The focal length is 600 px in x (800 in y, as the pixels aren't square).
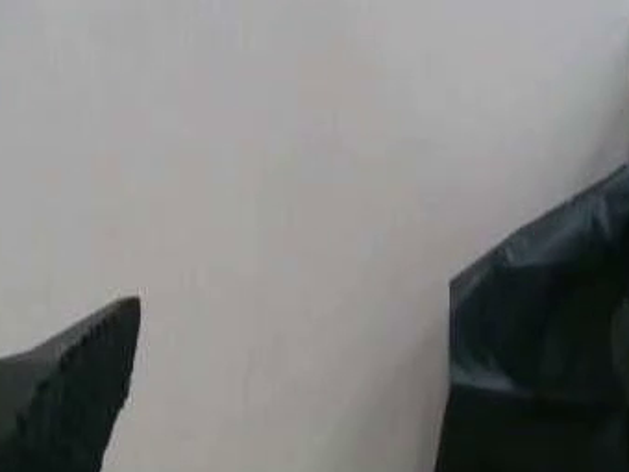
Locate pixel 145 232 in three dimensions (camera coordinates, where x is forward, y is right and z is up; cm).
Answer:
(39.0, -10.9, 0.1)

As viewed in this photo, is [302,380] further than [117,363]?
Yes

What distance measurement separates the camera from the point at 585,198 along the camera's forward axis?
360 mm

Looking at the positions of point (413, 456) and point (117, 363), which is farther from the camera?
point (413, 456)

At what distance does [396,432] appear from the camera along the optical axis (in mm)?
394

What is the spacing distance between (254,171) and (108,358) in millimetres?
287

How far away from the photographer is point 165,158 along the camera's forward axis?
1.280ft

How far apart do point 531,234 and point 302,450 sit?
179mm

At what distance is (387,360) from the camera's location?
0.394 meters

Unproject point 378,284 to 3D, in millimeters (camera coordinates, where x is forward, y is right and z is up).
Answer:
(394, 43, -24)

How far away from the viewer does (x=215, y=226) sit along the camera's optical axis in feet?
1.284

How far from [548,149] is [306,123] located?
6.27 inches

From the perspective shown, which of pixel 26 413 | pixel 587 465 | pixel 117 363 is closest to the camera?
pixel 26 413

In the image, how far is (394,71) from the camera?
39.3 centimetres

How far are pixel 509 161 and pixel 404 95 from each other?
0.077 meters

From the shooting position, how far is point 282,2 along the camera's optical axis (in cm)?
39.1

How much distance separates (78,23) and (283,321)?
19.1 centimetres

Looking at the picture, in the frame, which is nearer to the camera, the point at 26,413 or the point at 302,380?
the point at 26,413

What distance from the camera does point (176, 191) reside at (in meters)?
0.391

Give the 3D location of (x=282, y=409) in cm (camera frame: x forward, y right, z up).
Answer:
(39.3, -2.1, -8.7)

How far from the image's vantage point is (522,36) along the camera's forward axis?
0.395 meters

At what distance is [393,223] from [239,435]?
14.7 centimetres

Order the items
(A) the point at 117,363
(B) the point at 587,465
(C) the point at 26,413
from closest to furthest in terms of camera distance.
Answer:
(C) the point at 26,413
(A) the point at 117,363
(B) the point at 587,465
